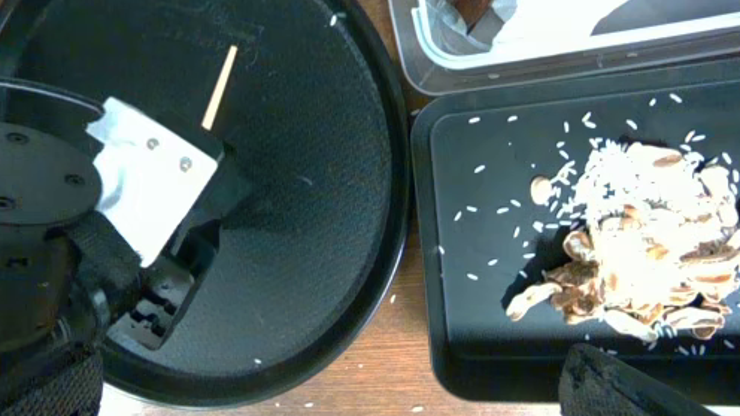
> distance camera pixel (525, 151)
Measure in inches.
It's about 12.4in away.
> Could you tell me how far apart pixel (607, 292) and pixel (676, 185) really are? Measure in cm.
The distance is about 7.5cm.
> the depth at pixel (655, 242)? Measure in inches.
Estimated at 11.9in.
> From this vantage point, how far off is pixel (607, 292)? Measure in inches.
Close to 12.1in.
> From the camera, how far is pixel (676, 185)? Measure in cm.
The camera is 30.2cm from pixel (676, 185).
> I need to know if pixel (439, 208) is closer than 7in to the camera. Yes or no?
No
